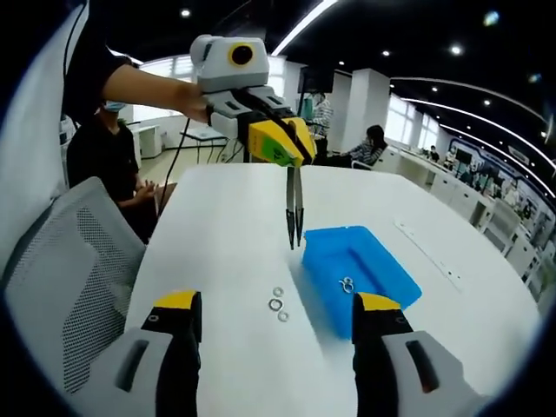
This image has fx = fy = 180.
From where the picture was taken, the surface at <182, 215> is about 35.6 centimeters away.
When the white power strip located at <431, 252> and the surface at <400, 125> are compared by distance to the camera, the closer is the white power strip located at <431, 252>.
The range from the camera to the blue container located at <386, 272> is 23.8 centimeters.
A straight line from the surface at <351, 350> to the white power strip located at <431, 252> would be 33.8 centimeters long.
Depth comparison of the surface at <277, 129> and the surface at <162, 286>: the farther is the surface at <162, 286>.
The camera sees the surface at <351, 350> at a depth of 15.7 centimeters.
